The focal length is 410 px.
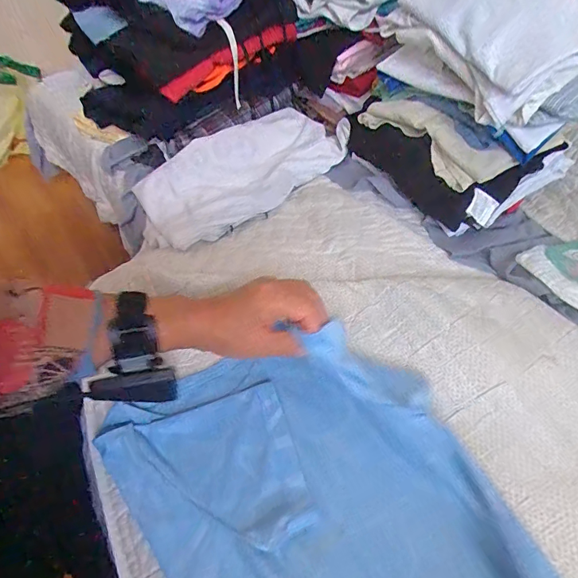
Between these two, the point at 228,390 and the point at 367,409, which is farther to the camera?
the point at 228,390

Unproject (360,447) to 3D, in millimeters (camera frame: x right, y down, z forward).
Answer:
(61, 135, 350)

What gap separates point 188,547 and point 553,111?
0.555 m

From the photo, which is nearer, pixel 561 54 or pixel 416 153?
pixel 561 54

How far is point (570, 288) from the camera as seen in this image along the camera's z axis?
42.7 cm

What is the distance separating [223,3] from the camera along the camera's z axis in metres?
0.590

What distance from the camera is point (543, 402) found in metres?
0.376

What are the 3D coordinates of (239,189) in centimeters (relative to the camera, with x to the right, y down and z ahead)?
(-7.7, -15.4, 63.3)

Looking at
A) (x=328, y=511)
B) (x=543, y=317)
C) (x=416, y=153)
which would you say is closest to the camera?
(x=328, y=511)

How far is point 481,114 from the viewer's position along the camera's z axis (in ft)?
1.470

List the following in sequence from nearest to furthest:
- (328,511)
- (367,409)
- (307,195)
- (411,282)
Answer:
1. (328,511)
2. (367,409)
3. (411,282)
4. (307,195)

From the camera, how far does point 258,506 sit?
334 millimetres

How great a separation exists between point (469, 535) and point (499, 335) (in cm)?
19.1

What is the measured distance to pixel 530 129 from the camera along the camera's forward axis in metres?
0.457

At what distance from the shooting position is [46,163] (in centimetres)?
135.0

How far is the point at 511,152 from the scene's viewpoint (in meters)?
0.486

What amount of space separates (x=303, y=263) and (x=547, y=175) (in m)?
0.342

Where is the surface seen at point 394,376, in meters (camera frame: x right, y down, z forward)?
(0.105, 0.087, 0.409)

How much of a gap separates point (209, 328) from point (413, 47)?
1.442 feet

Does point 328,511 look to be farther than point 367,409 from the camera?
No

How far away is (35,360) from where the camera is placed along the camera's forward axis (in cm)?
29.1

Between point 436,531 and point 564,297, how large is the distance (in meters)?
0.270

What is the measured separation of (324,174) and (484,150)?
22.6 centimetres
